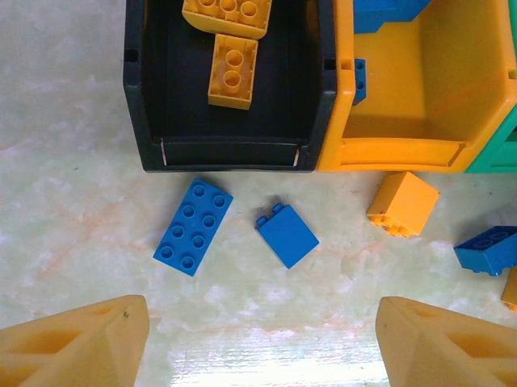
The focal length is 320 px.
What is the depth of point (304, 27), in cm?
21.6
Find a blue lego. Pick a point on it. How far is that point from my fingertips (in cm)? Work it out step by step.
Where the fingertips would meet: at (262, 292), depth ≈ 9.5 cm
Blue lego: at (187, 238), depth ≈ 22.5 cm
Ahead = object depth - fingertip depth = 22.5 - 9.5 = 13.0 cm
Right of the fingertips ≈ -5.1 cm
Down from the fingertips ≈ 0.2 cm
Distance = √(ahead² + right² + down²) = √(13.0² + (-5.1)² + 0.2²) = 14.0 cm
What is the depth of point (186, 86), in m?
0.25
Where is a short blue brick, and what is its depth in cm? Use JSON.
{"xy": [489, 253], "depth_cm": 24.4}
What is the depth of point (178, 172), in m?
0.22
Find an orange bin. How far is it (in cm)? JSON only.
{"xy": [442, 74], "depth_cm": 25.6}
